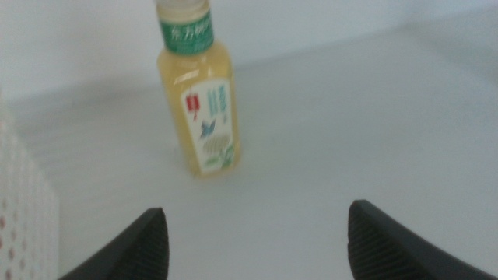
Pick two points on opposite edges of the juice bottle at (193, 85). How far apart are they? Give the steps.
Actual size ~ 5.7 cm
Edge pixels: (166, 92), (231, 76)
Size in pixels = sqrt((231 - 166)**2 + (92 - 76)**2) = 67 px
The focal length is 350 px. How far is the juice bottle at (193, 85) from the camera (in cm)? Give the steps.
Distance from the camera = focal length * actual size / size in pixels = 350 * 5.7 / 67 = 29.8 cm
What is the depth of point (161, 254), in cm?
10.9
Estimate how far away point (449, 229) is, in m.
0.330
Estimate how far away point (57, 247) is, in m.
0.340
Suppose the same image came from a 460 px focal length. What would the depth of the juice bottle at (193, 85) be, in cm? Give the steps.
Distance from the camera = focal length * actual size / size in pixels = 460 * 5.7 / 67 = 39.1 cm
